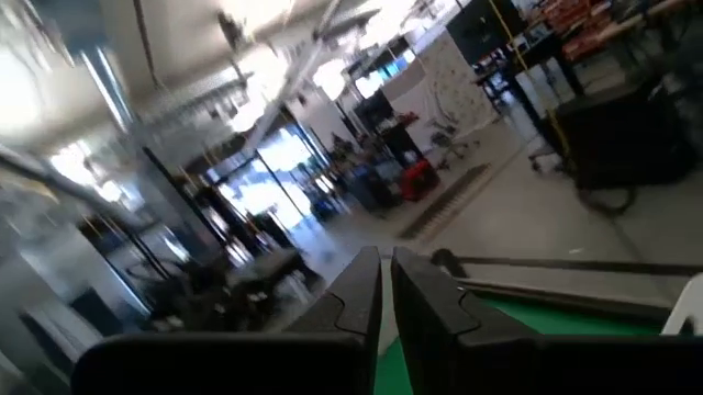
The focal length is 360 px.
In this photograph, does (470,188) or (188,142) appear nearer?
(470,188)

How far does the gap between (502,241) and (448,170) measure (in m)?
2.442

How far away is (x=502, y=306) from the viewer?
21.57 inches

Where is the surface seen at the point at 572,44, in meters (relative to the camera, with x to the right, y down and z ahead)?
(1.683, -1.187, 2.712)

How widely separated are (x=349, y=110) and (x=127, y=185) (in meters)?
2.945

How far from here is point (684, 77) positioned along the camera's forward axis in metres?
2.132

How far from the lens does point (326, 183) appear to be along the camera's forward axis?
5145mm

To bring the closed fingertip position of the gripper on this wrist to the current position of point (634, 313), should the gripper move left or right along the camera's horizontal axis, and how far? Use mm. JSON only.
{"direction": "right", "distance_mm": 298}

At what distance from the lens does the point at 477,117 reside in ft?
16.679

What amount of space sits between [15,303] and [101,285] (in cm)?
73.9

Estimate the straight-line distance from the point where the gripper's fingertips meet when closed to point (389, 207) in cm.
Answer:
473.2

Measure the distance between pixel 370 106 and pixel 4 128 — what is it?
3662 mm

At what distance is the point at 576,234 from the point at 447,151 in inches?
134.18

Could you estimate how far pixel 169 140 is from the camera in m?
4.229

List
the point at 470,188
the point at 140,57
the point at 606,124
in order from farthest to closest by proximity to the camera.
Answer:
the point at 470,188 > the point at 140,57 > the point at 606,124

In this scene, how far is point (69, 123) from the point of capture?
3.079 metres

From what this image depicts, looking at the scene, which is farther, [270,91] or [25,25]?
[270,91]

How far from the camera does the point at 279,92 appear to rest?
4946 millimetres

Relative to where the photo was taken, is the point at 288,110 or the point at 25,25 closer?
the point at 25,25

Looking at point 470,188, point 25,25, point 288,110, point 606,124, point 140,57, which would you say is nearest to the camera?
point 606,124

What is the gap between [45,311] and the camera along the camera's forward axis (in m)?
3.781

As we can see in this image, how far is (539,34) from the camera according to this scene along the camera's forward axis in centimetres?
277.1

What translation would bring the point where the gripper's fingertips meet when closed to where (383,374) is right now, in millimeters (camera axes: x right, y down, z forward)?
(39, 268, 470)

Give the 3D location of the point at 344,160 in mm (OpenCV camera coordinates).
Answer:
(-131, -545, 5106)

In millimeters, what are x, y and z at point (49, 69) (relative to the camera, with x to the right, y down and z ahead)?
(-2199, -937, 2557)

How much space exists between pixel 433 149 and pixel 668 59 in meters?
3.156

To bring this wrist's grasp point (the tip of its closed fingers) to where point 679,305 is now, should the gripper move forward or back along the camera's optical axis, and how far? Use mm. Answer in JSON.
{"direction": "forward", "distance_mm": 186}
